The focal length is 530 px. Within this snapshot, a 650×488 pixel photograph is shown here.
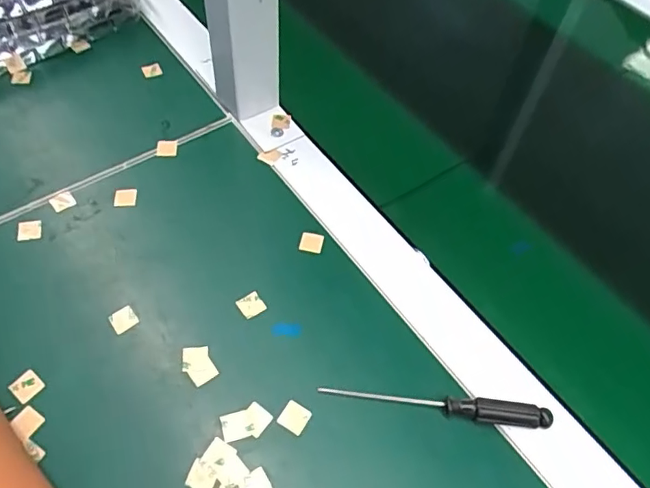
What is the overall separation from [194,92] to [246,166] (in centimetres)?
10.2

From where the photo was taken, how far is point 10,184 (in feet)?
1.304

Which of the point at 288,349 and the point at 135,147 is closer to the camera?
the point at 288,349

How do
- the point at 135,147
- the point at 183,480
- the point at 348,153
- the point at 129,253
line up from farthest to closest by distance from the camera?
the point at 348,153
the point at 135,147
the point at 129,253
the point at 183,480

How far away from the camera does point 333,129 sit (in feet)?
2.230

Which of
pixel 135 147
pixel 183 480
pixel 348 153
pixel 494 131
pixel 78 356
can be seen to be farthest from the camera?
pixel 494 131

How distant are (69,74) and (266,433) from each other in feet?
1.216

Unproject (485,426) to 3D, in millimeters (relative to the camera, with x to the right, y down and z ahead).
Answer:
(93, 106, 310)

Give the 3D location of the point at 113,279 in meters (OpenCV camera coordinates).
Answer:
(-0.144, 0.024, 0.358)

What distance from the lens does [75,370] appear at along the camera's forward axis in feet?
1.062

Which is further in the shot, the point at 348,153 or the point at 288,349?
the point at 348,153

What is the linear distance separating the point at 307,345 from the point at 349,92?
0.385m

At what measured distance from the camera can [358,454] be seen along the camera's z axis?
300mm

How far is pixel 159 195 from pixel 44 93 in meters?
0.165

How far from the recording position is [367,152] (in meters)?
0.722

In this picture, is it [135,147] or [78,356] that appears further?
[135,147]

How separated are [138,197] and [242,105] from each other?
0.113m

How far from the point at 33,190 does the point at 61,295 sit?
0.098 m

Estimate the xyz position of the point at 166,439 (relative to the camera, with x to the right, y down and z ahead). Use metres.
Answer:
(-0.091, 0.112, 0.301)

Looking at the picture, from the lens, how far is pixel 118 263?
365mm

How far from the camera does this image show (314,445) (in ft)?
0.991

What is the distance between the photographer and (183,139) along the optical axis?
16.94 inches

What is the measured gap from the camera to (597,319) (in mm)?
377
